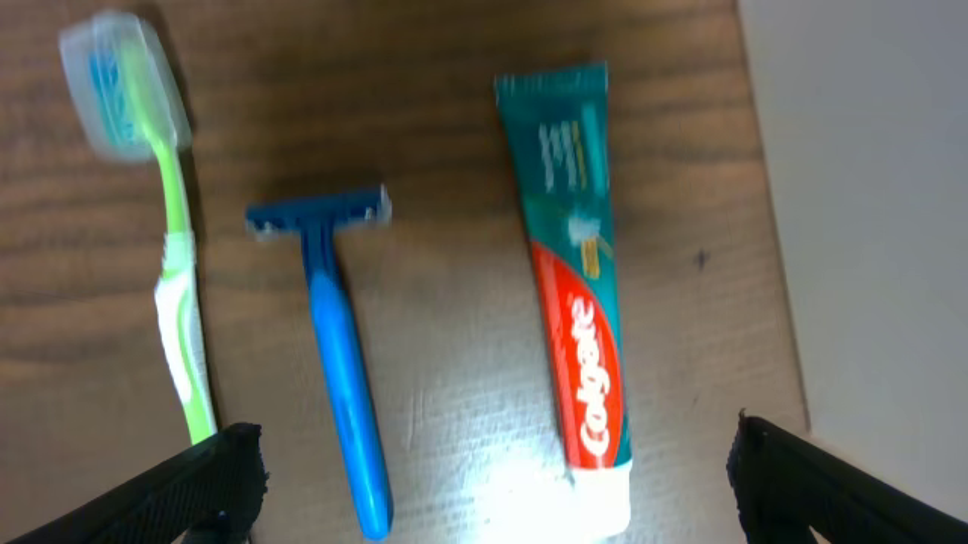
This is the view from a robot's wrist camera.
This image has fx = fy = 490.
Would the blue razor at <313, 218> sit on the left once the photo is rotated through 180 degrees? no
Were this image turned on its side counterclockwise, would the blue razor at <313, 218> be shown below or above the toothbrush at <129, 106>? above
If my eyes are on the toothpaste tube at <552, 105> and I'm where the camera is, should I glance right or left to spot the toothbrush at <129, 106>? left
